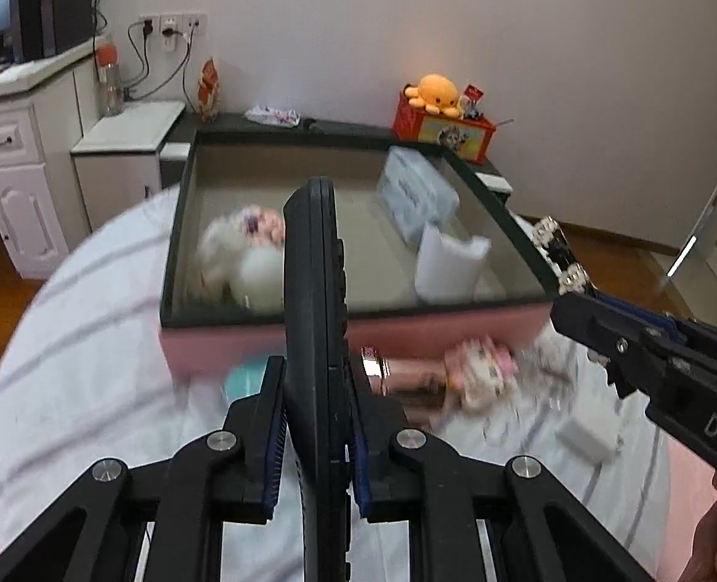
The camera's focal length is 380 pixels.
Prompt: Locate the pale blue packet with one point. If it isn't there, say "skip".
Response: (414,193)

Prompt: Do you have the long black plastic remote control in sight? Write 1 for yes and 0 for no.
Response: 1

Prompt: please estimate depth for pixel (241,123)
Response: From the lens, pixel (241,123) is about 46.5 inches away.

